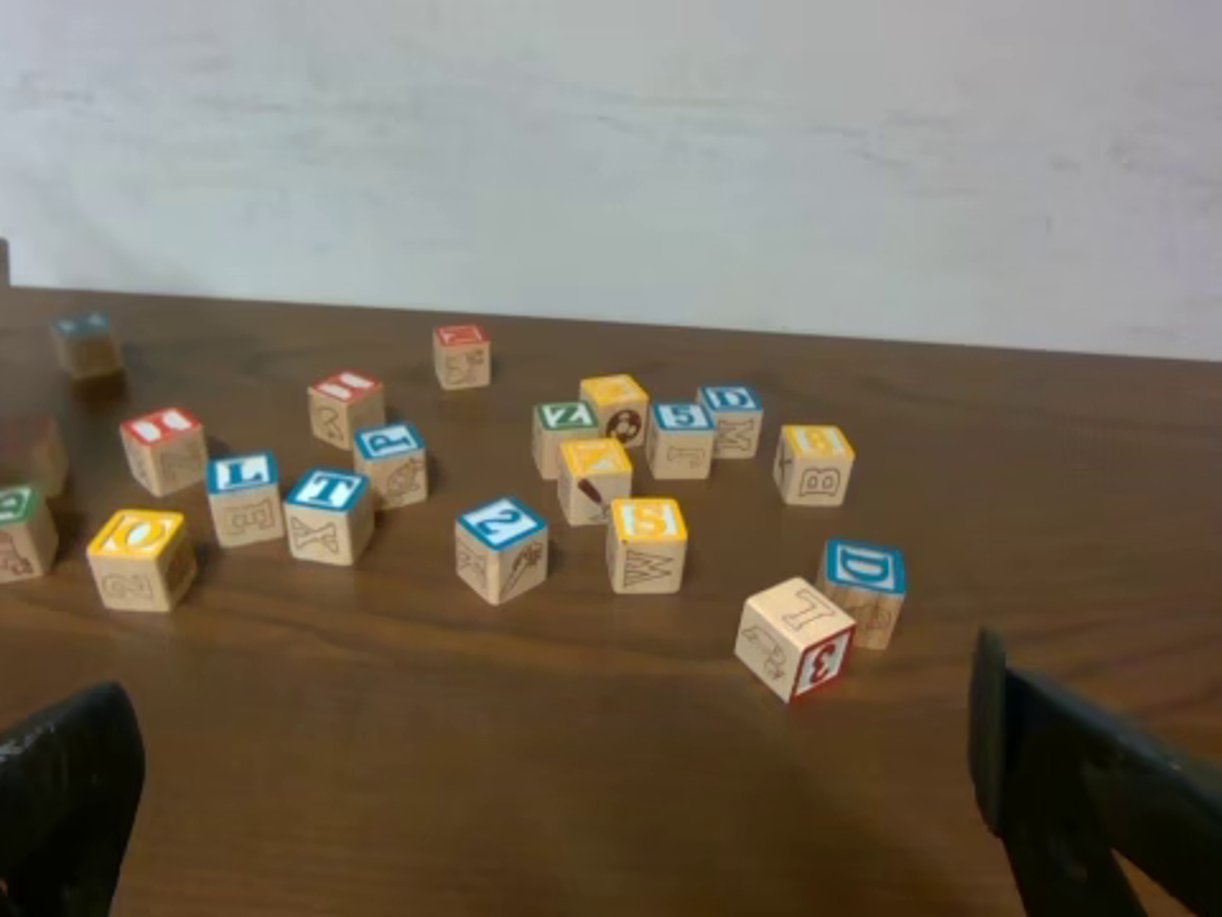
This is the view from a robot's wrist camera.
> Suppose the image is rotated 180 degrees. Which of the yellow-faced cube at pixel (815, 457) or the wooden cube at pixel (793, 648) would end up nearer the top edge?
[A] the yellow-faced cube
[B] the wooden cube
B
> Reading the photo row by row from the bottom, which of the wooden cube at pixel (793, 648) or the yellow-faced cube at pixel (815, 457) would you reach first?
[A] the yellow-faced cube
[B] the wooden cube
B
